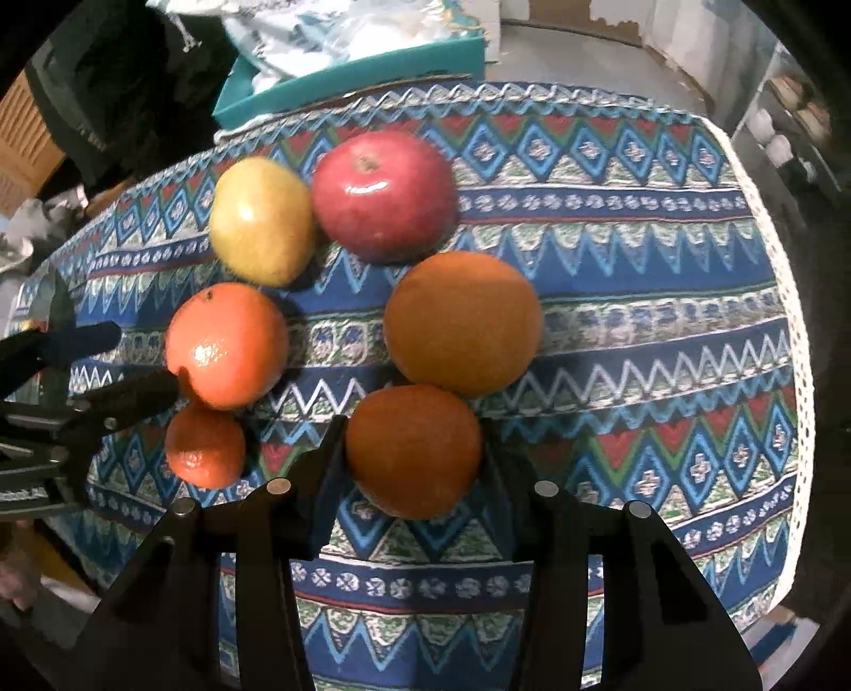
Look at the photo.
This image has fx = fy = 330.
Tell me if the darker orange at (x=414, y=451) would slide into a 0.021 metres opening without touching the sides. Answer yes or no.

No.

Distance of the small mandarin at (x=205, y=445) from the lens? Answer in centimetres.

12.9 centimetres.

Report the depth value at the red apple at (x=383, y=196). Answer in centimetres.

13.2 centimetres.

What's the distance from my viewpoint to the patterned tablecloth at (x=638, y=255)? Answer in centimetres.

15.4 centimetres.

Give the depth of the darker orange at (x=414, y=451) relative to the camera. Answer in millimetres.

88 millimetres.

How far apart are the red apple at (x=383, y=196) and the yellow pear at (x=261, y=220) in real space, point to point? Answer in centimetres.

6.3 centimetres.

